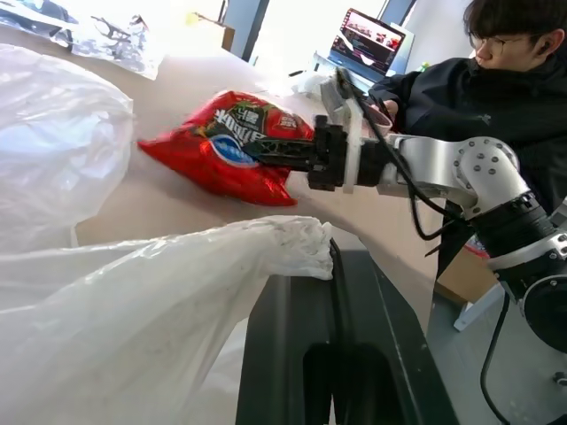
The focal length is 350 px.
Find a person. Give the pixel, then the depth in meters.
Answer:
(462, 97), 0.949 meters

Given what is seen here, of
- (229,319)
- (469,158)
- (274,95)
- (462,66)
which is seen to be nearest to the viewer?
(229,319)

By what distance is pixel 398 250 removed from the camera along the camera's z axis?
1.294ft

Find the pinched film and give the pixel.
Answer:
(291,241)

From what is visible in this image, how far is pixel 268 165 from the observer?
1.102 feet

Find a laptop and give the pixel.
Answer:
(372,40)

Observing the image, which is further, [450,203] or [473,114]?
[473,114]

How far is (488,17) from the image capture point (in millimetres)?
821

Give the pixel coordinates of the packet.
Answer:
(213, 150)

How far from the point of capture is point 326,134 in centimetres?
32.5

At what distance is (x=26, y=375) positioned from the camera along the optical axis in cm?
10.7

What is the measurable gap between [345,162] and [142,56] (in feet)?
1.280

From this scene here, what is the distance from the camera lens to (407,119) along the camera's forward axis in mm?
1049

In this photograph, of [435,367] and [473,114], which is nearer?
[435,367]

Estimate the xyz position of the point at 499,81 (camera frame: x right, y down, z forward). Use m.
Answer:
(0.547, -0.342, 0.887)

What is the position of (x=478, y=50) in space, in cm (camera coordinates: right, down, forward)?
(49.4, -42.1, 88.5)

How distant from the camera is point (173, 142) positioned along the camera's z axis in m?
0.307

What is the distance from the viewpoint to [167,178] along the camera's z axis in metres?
0.329

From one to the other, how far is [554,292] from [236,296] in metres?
0.297

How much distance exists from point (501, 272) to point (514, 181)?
0.267 ft
